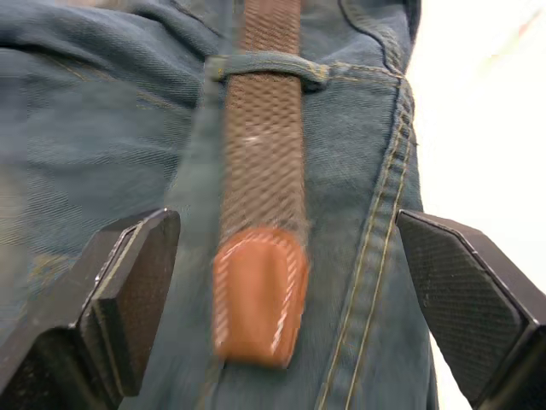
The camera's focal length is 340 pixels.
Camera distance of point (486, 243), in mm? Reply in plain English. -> Point (486, 243) is at a depth of 72 millimetres.
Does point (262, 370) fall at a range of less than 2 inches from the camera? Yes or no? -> No
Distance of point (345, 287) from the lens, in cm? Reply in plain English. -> Point (345, 287) sits 11.6 centimetres from the camera.
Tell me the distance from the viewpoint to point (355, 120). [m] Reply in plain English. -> Point (355, 120) appears at a camera distance of 0.147 metres.
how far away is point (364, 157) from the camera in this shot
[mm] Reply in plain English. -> Point (364, 157) is at a depth of 137 millimetres.
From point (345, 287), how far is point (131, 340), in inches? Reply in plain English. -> The straight-line distance between point (345, 287) and point (131, 340) is 2.9 inches.
